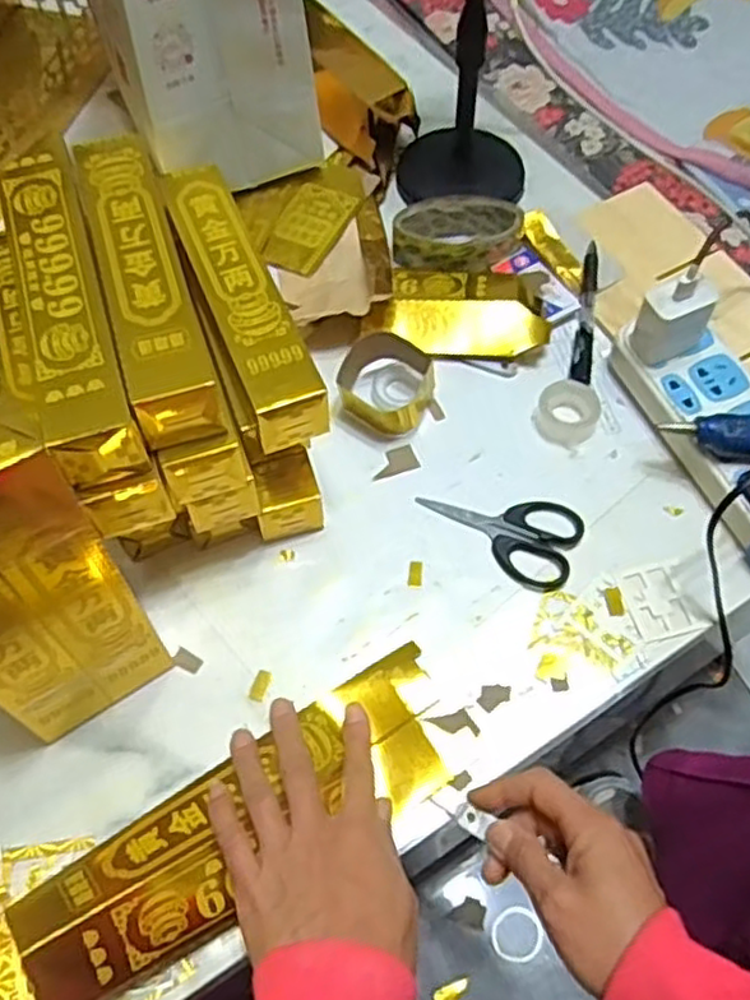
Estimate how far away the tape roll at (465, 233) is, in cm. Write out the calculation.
Opposite edges: (391, 233), (522, 233)
Real size across the line of sight ≈ 10.6 cm
Size in the image = 522 - 391 = 131 px
Focal length ≈ 830 px
Distance = focal length * real size / size in the image = 830 * 10.6 / 131 = 67.2 cm
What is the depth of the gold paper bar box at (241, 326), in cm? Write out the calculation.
Opposite edges: (193, 169), (304, 445)
Real size across the line of sight ≈ 18.8 cm
Size in the image = sqrt((304 - 193)^2 + (445 - 169)^2) = 297 px
Distance = focal length * real size / size in the image = 830 * 18.8 / 297 = 52.5 cm
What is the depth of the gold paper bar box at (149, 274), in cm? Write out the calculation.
Opposite edges: (97, 140), (190, 443)
Real size across the line of sight ≈ 18.1 cm
Size in the image = sqrt((190 - 97)^2 + (443 - 140)^2) = 317 px
Distance = focal length * real size / size in the image = 830 * 18.1 / 317 = 47.4 cm
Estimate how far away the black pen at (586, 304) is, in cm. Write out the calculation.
Opposite edges: (591, 240), (581, 384)
Real size across the line of sight ≈ 11.2 cm
Size in the image = sqrt((591 - 581)^2 + (384 - 240)^2) = 144 px
Distance = focal length * real size / size in the image = 830 * 11.2 / 144 = 64.6 cm
